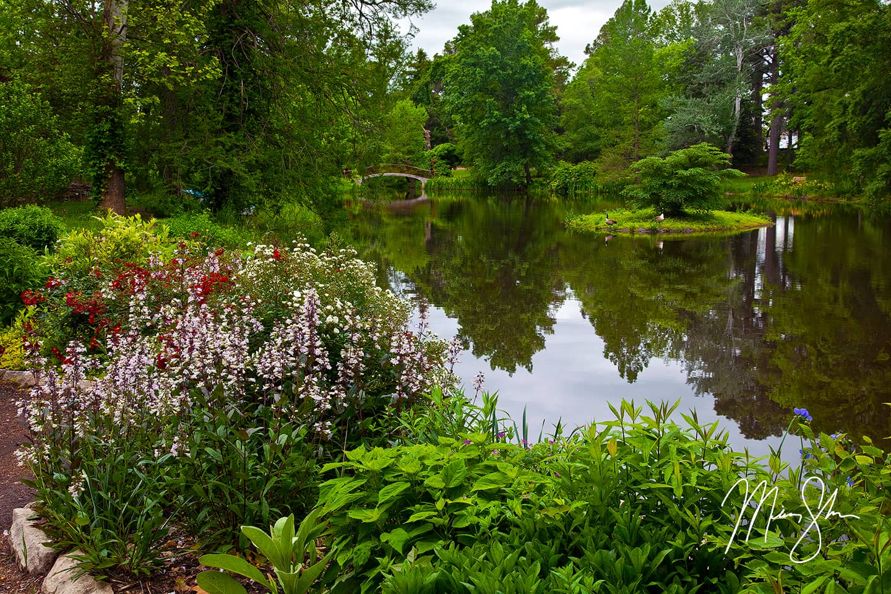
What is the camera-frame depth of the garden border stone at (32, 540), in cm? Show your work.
Opposite edges: (14, 509), (45, 574)
True size across the view: about 35.3 cm
Size in pixels = sqrt((45 - 14)^2 + (574 - 509)^2) = 72 px
Focal length: about 620 px
Depth = focal length * true size / size in pixels = 620 * 35.3 / 72 = 304.0 cm
